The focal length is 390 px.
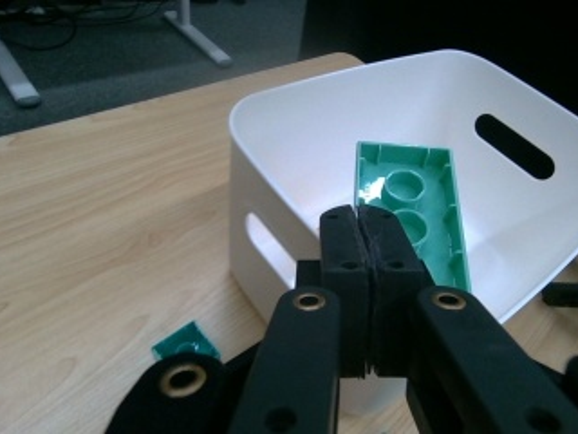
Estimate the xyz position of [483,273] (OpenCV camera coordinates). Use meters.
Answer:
(0.183, 0.054, 0.356)

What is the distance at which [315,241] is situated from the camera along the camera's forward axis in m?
0.175

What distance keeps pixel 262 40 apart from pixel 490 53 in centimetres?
137.4

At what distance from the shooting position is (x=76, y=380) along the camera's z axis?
25.7 cm

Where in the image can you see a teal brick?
(412, 203)

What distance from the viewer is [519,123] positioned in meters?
0.325

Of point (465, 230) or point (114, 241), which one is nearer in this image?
point (114, 241)

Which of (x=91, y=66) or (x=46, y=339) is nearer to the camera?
(x=46, y=339)

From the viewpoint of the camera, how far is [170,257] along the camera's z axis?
325 millimetres

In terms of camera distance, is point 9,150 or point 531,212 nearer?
point 531,212

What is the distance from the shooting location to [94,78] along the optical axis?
4.903 feet

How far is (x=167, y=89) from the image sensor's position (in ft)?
5.004

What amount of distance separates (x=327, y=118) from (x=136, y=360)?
21.7 centimetres

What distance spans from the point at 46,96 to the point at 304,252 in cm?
151.7

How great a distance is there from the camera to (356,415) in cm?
26.7

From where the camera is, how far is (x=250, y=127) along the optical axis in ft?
0.803

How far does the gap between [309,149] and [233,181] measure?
0.313 ft

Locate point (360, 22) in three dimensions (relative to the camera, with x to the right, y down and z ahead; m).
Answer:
(0.212, -0.574, 1.144)
